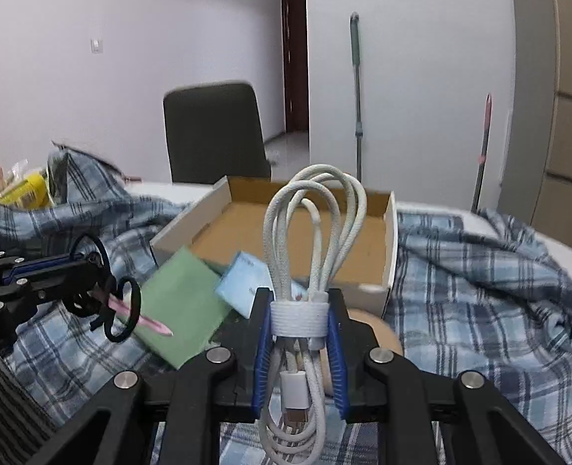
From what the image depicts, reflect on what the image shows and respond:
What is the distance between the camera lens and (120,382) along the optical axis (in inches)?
2.60

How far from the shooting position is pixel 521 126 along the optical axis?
884 millimetres

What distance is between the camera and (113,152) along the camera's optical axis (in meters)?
1.766

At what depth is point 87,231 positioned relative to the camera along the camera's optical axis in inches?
13.87

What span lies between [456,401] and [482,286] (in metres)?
0.266

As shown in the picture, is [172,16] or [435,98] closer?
[435,98]

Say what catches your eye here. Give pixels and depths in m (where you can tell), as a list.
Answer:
- blue plaid cloth (518, 299): 0.241 m
- coiled white cable (312, 225)
- green pouch (180, 309): 0.237 m
- dark chair (215, 130): 1.067 m

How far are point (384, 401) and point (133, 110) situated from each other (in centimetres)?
226.0

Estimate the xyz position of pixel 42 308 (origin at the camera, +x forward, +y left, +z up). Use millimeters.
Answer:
(247, 266, -86)

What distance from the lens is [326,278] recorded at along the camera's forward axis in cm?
11.9

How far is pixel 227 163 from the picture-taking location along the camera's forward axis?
1161mm

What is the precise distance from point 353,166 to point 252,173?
0.508m

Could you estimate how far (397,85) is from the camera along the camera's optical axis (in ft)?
3.824

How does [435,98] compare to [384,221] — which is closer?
[384,221]

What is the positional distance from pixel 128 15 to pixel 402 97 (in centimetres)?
185.3

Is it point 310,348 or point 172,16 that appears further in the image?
point 172,16

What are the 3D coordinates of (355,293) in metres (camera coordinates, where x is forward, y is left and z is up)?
(0.245, -0.057, -0.050)

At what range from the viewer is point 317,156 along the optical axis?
147.4 cm
